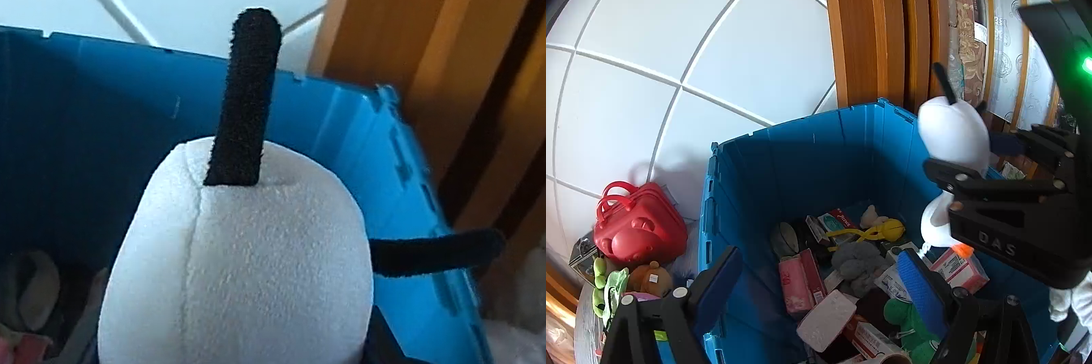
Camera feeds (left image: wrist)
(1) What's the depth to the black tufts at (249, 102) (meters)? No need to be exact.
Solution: 0.09
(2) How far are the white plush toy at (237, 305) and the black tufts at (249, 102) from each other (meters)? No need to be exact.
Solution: 0.04
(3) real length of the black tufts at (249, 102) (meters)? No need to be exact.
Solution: 0.04
